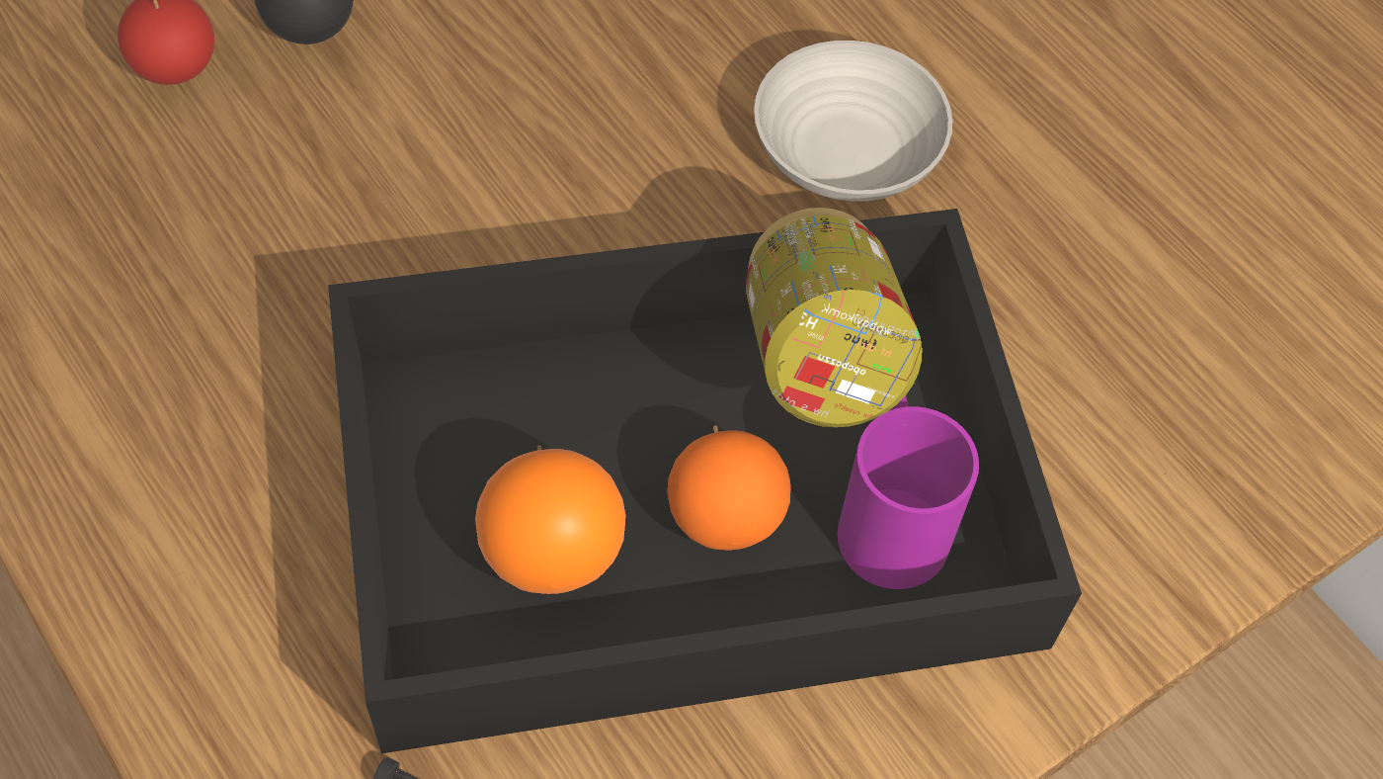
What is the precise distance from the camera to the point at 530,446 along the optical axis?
1049 millimetres

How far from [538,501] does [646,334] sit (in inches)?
7.50

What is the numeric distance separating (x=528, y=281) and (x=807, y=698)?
0.29m

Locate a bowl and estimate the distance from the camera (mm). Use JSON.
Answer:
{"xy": [853, 120], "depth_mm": 1191}

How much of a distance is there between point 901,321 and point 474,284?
25.9 cm

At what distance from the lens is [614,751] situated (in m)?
0.95

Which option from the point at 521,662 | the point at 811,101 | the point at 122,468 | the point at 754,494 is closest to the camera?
the point at 521,662

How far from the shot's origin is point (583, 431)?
105.6 cm

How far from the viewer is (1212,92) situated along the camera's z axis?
122.3cm

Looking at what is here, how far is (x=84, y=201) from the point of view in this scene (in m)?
1.13

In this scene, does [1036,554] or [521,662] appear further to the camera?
[1036,554]

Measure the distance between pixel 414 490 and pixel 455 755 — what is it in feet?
0.54

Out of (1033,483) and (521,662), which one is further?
(1033,483)

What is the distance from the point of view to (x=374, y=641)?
2.960 ft

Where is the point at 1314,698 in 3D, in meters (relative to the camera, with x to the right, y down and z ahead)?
(0.601, 0.298, 1.685)

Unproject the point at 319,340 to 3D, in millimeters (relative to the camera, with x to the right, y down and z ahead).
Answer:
(-231, -30, 1085)

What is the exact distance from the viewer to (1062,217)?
116.0 centimetres

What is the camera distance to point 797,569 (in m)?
1.01
